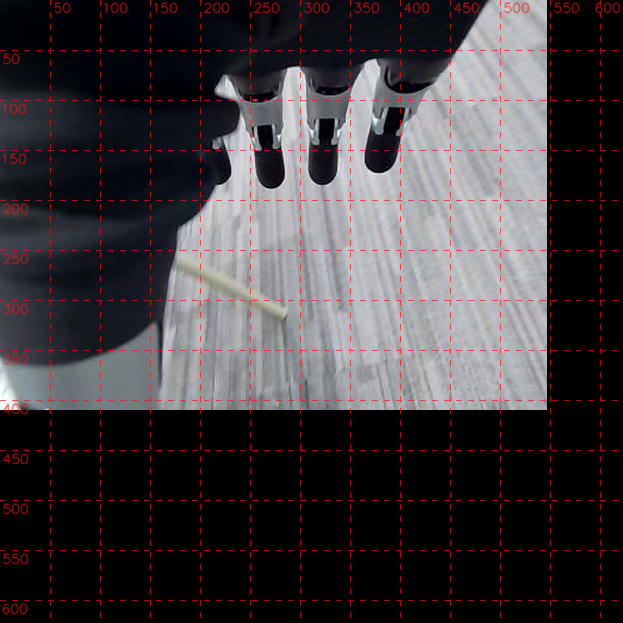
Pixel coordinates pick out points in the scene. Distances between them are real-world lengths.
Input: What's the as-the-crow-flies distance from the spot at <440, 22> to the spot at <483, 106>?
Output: Around 815 millimeters, point to point.
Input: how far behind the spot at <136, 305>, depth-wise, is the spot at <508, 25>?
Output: by 748 millimeters
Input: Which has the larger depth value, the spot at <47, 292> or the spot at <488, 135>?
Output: It's the spot at <488, 135>.
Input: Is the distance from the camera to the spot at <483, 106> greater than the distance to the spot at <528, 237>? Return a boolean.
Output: True
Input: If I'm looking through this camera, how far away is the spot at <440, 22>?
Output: The camera is 78 millimeters from the spot at <440, 22>.
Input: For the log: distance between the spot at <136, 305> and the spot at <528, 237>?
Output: Around 672 millimeters, point to point.
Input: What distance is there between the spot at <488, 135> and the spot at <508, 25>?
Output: The distance is about 296 millimeters.
